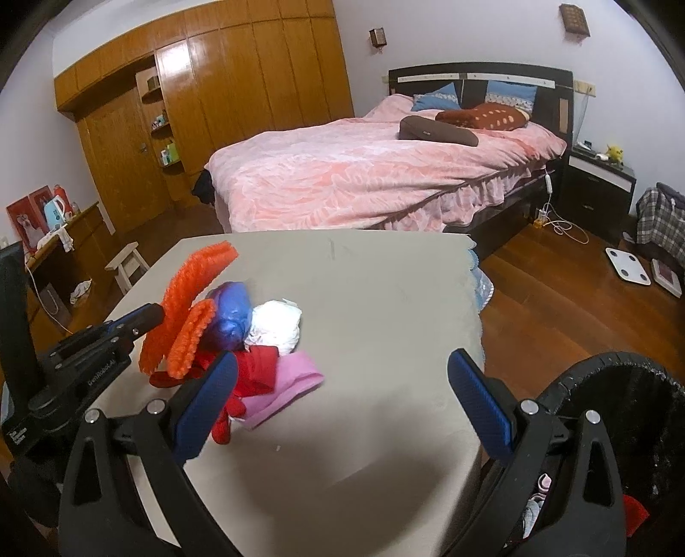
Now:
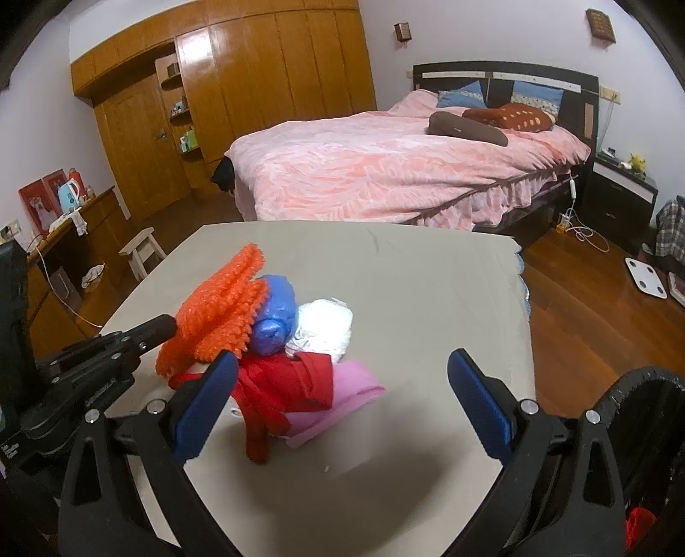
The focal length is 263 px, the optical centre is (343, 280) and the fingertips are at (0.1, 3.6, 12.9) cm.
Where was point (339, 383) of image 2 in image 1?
[283, 370]
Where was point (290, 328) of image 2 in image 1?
[244, 327]
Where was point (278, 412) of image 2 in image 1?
[236, 398]
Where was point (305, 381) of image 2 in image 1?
[251, 368]
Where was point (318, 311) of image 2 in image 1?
[269, 311]
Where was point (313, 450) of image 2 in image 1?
[268, 431]
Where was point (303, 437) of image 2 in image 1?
[256, 419]
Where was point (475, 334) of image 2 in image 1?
[422, 330]
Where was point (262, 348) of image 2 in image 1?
[224, 346]
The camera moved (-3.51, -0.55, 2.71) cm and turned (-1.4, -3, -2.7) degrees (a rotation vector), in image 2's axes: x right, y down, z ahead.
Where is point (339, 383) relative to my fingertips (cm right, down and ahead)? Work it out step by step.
Same point in image 1: (283, 370)
Lens distortion: too large to triangulate
Depth: about 16.6 cm
Right of the camera: about -0.3 cm
Down from the camera: about 6.8 cm
Offset = (right, down, depth) - fingertips = (-0.3, 6.8, 16.6) - (0.1, 3.6, 12.9) = (-0.4, 3.2, 3.7) cm
Would the fingertips close on that exact spot? no
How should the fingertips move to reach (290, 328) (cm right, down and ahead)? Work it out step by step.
Same point in image 1: (244, 327)
Lens distortion: too large to triangulate
Depth: about 19.1 cm
Right of the camera: about -4.0 cm
Down from the camera: about 3.5 cm
Offset = (right, down, depth) - fingertips = (-4.0, 3.5, 19.1) - (0.1, 3.6, 12.9) = (-4.1, -0.1, 6.2) cm
Would the fingertips close on that exact spot? no
